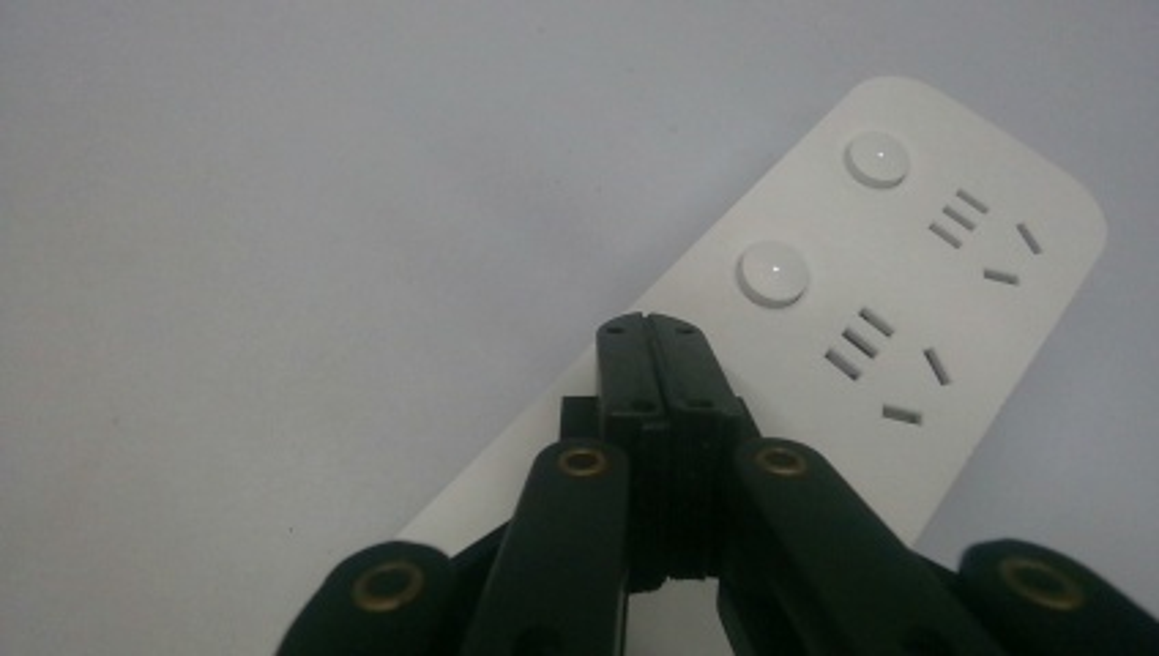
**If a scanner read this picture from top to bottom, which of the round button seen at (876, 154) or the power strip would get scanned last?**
The power strip.

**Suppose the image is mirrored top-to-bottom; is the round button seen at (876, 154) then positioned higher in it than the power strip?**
No.

